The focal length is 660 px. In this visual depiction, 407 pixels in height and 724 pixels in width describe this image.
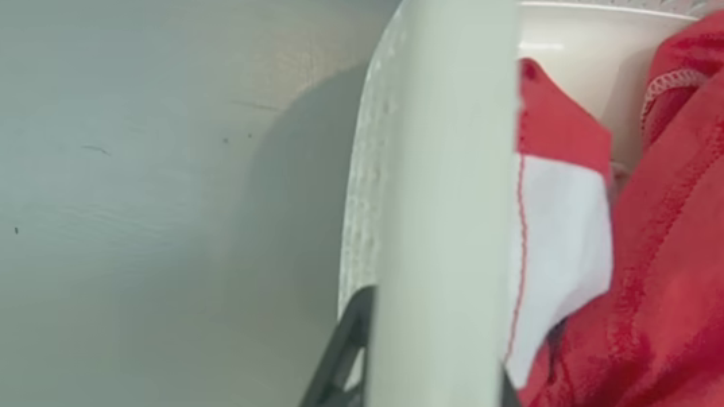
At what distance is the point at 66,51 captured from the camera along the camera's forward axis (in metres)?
0.23

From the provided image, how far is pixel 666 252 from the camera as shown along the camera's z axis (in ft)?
0.49

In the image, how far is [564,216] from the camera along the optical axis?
12.3 cm

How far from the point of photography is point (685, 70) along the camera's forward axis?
197 mm

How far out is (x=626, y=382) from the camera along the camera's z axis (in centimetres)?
14.0

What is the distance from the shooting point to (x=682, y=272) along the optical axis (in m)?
0.14

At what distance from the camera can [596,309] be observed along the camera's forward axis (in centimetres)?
14.4
